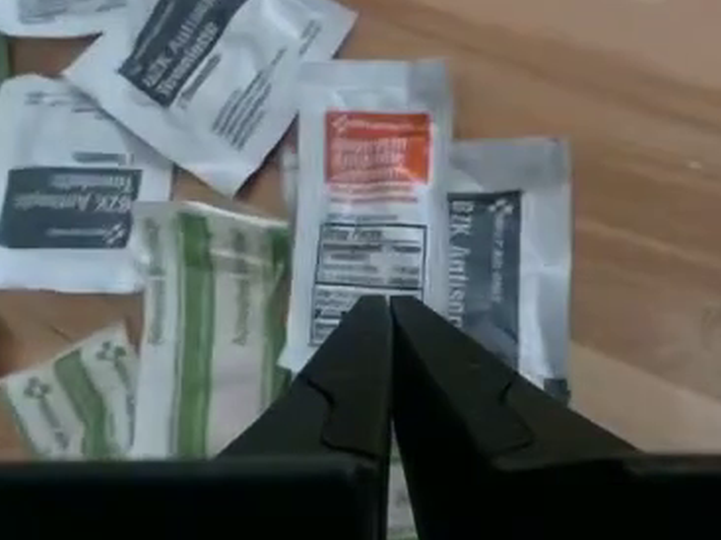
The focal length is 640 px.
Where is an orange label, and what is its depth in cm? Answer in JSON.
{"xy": [377, 140], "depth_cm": 12.7}
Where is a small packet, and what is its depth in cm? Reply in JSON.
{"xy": [71, 170], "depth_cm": 15.2}
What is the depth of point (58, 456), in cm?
14.3
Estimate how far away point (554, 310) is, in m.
0.11
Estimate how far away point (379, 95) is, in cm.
13.0
